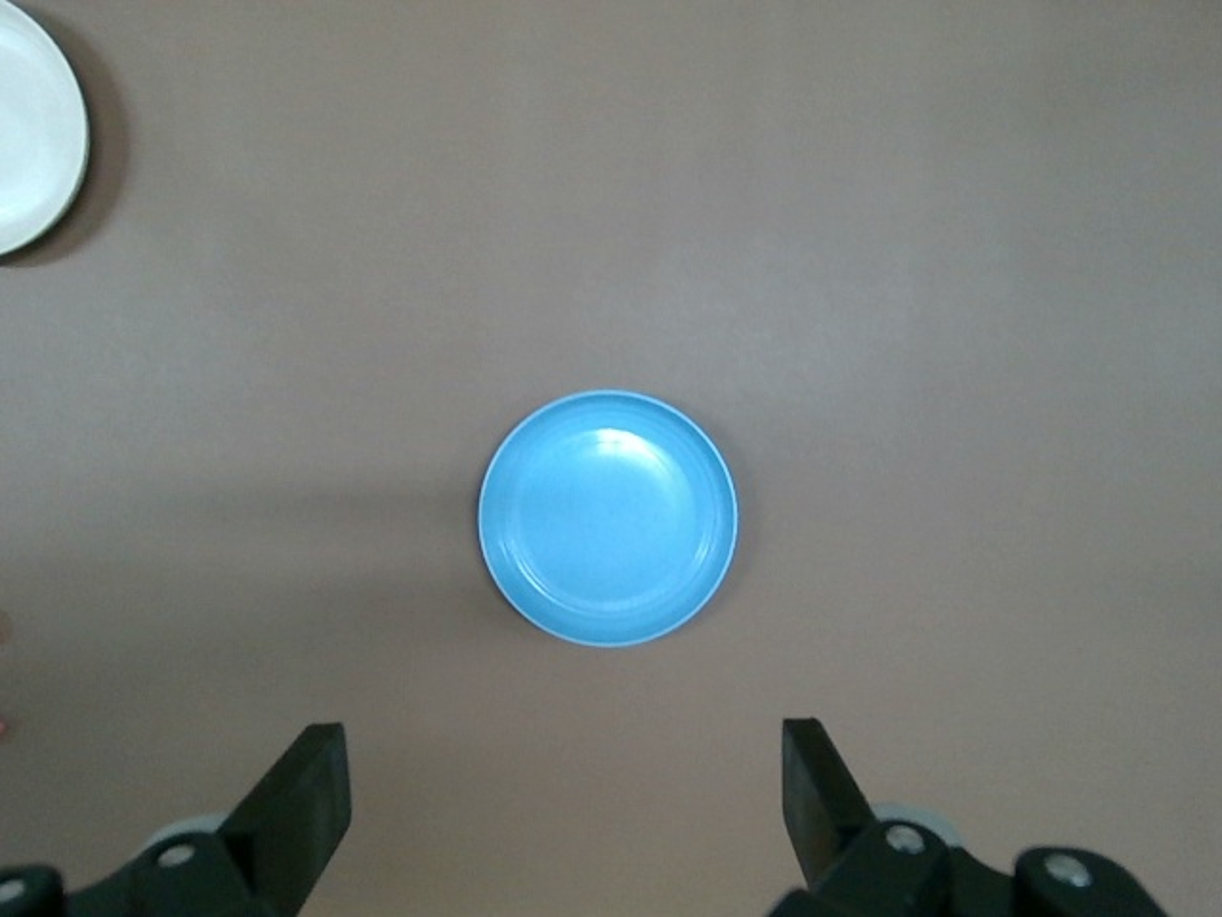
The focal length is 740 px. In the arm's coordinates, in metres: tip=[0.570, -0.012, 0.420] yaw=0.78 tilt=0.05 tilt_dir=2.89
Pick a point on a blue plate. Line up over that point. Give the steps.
Blue plate: at (608, 516)
Where the gripper would land: (611, 500)
Gap right in the picture ~ -0.003 m
Gap up in the picture ~ -0.013 m
Picture right, in the arm's axes = (cos(yaw), sin(yaw)) = (cos(0.78), sin(0.78)) = (0.711, 0.703)
Picture up, in the arm's axes = (-sin(yaw), cos(yaw)) = (-0.703, 0.711)
Move = gap right * picture right + gap up * picture up = -0.003 * (0.711, 0.703) + (-0.013) * (-0.703, 0.711) = (0.007, -0.011) m
Goal = tip + move = (0.570, -0.012) + (0.007, -0.011) = (0.577, -0.023) m
Length of the move = sqrt(0.007**2 + (-0.011)**2) = 0.013 m
Lined up before moving (within 0.02 m)? 0.013 < 0.02, so yes
